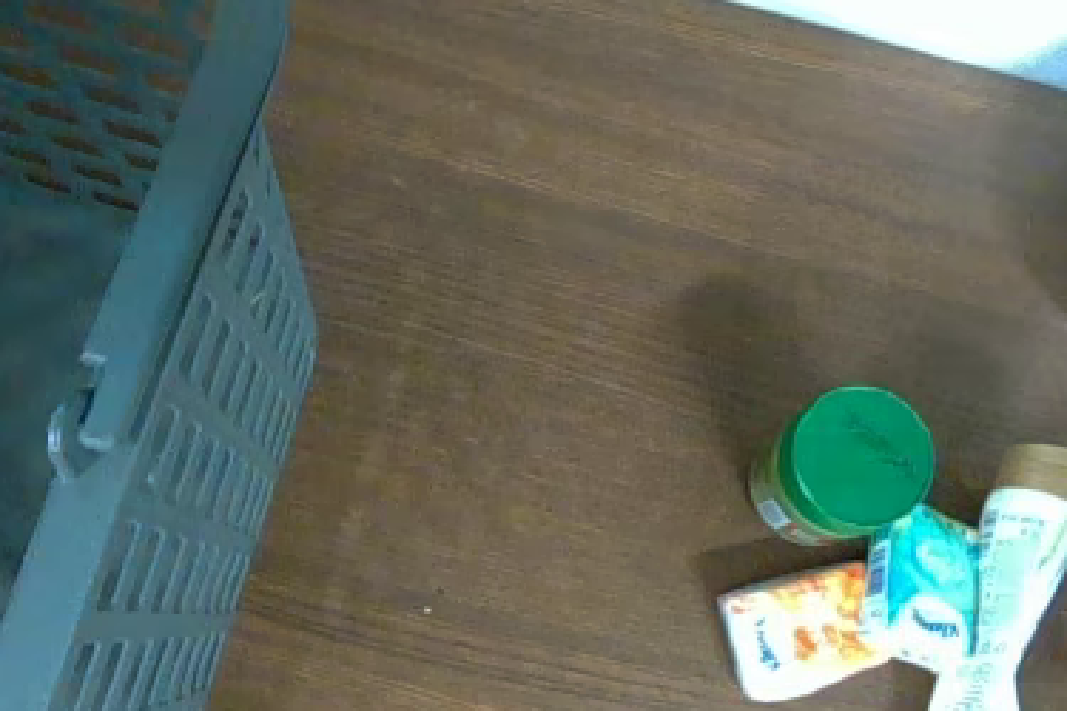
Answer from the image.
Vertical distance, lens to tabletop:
19.2 inches.
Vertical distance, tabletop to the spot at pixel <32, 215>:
1.2 inches.
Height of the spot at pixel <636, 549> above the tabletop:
0.0 inches.
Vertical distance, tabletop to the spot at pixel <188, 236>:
11.0 inches.
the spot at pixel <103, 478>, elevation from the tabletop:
10.8 inches.
